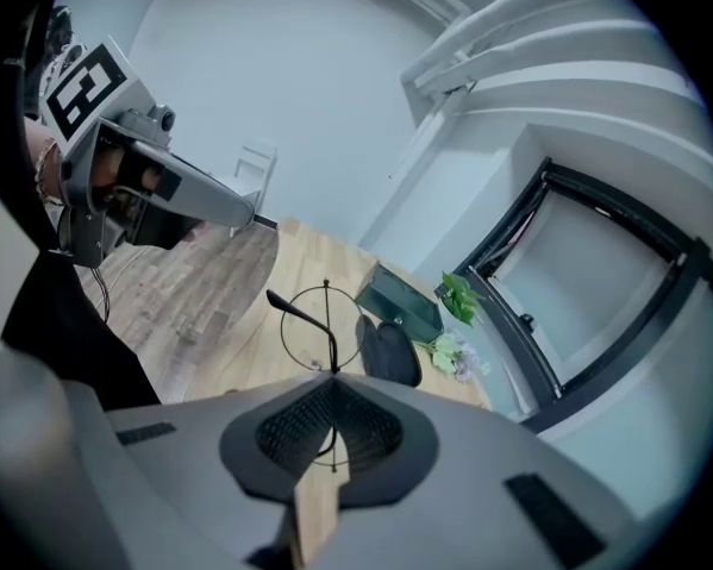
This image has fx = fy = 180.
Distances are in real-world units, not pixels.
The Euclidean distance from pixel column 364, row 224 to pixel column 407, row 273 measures 0.855 metres.
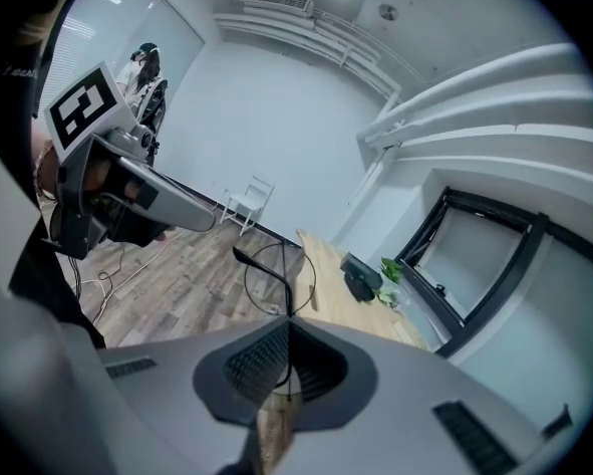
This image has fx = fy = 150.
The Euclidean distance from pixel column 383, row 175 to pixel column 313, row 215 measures 1.124 metres.
